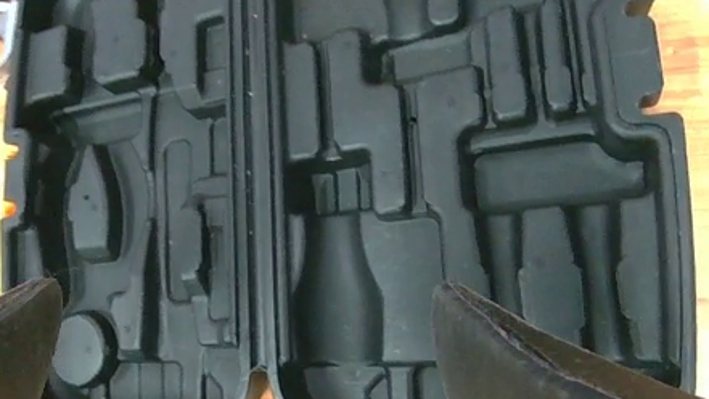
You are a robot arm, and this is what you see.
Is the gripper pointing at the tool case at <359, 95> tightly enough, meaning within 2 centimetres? Nope.
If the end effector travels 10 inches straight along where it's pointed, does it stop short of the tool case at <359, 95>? Nope.
